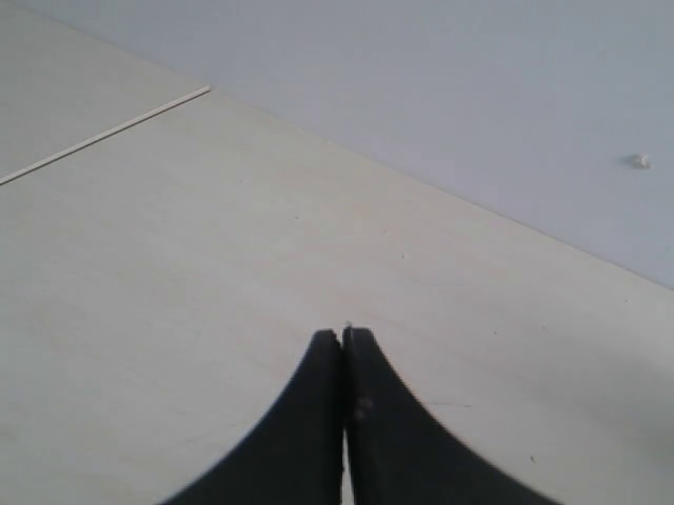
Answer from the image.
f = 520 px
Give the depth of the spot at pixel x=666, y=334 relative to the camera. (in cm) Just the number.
54.7
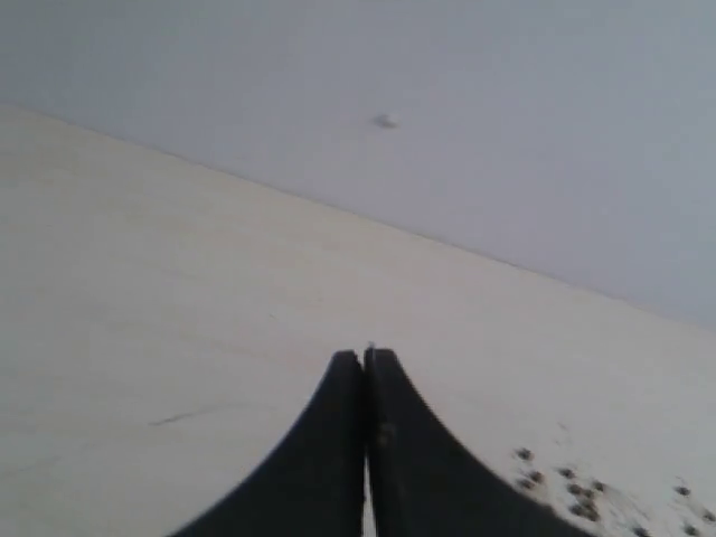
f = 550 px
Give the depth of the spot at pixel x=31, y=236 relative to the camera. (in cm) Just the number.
42.7
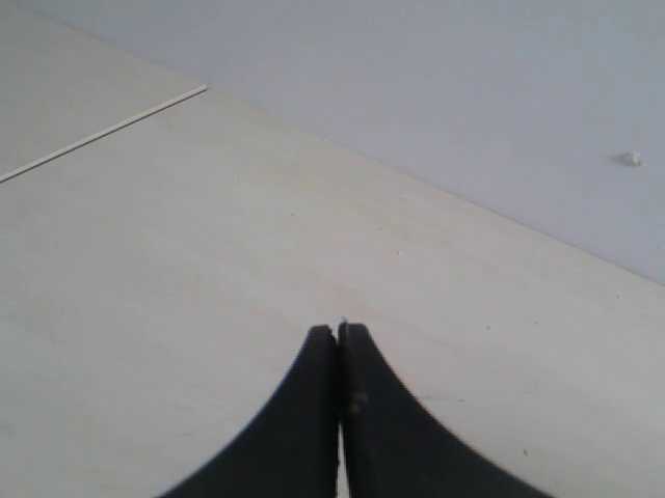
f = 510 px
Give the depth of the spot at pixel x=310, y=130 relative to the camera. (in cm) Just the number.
66.6
